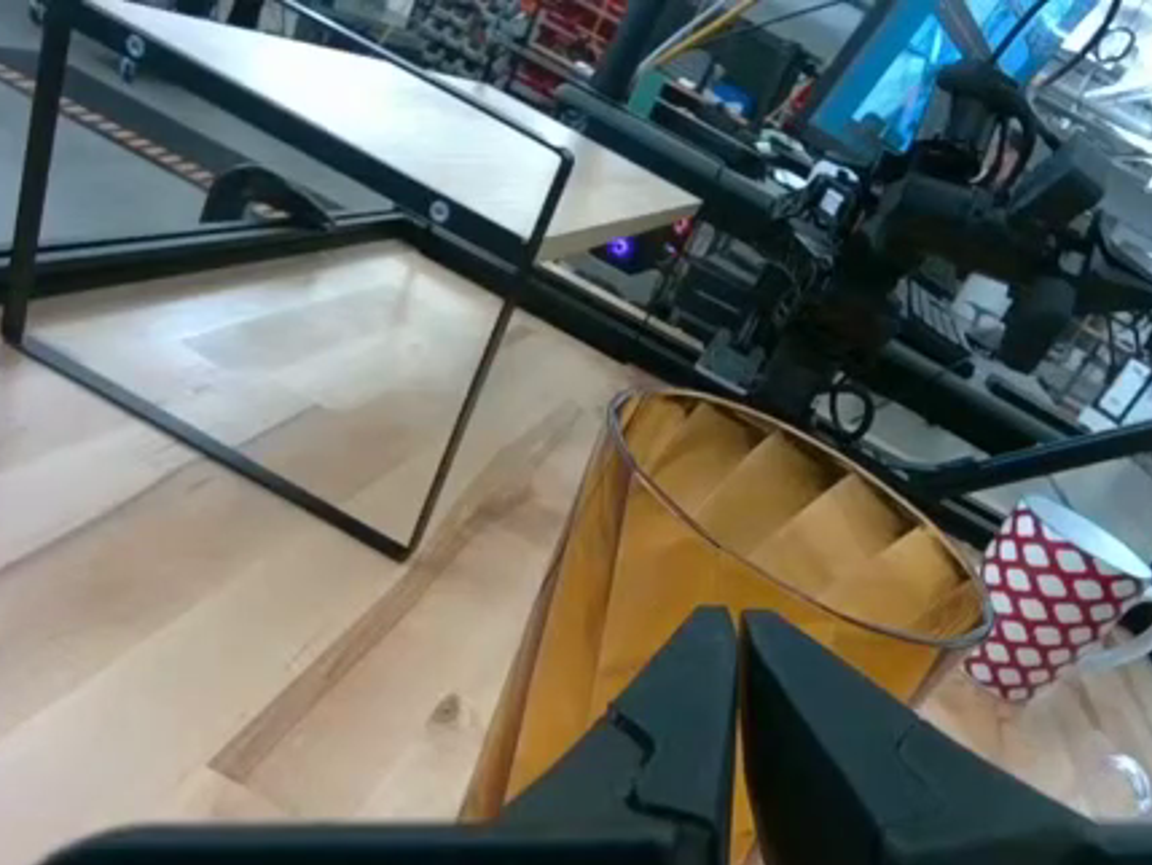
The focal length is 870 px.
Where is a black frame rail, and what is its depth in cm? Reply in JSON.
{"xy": [430, 210], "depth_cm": 33.2}
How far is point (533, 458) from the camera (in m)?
0.53
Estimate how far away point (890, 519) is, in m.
0.20
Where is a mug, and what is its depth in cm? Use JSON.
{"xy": [1064, 576], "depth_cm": 53.1}
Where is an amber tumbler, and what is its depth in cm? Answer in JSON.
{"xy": [731, 514], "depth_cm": 19.9}
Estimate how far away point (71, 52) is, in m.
0.35
